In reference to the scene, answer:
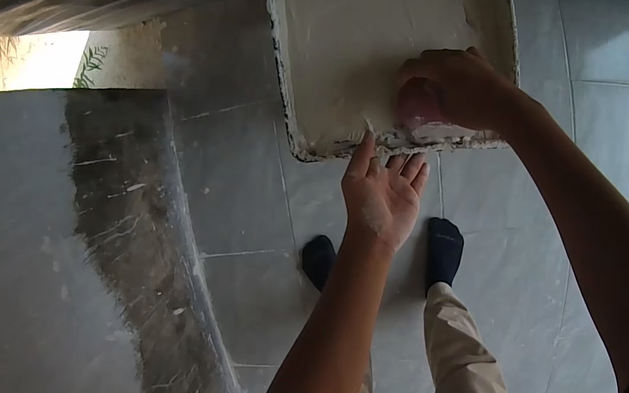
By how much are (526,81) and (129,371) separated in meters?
1.144

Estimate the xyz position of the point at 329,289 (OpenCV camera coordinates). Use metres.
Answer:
(0.013, 0.086, 0.330)

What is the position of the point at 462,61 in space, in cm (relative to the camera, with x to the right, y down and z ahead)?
(13.1, -12.5, 29.6)

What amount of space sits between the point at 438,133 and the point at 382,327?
0.753m

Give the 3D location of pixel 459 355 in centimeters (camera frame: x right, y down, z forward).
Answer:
(28.1, 30.4, 61.9)

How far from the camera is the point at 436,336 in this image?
0.698 meters

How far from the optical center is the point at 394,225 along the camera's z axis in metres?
0.361

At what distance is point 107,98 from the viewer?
0.682 metres

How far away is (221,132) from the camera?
94.1 centimetres

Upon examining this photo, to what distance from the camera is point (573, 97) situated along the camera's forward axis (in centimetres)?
76.2

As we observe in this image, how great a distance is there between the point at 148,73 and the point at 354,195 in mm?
902

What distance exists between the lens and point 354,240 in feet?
1.135

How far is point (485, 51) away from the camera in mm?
373

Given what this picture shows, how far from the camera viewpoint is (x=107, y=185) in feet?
2.231

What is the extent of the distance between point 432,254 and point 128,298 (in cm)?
74.2

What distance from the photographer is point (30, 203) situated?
0.466 meters

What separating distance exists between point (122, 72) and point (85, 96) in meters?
0.420
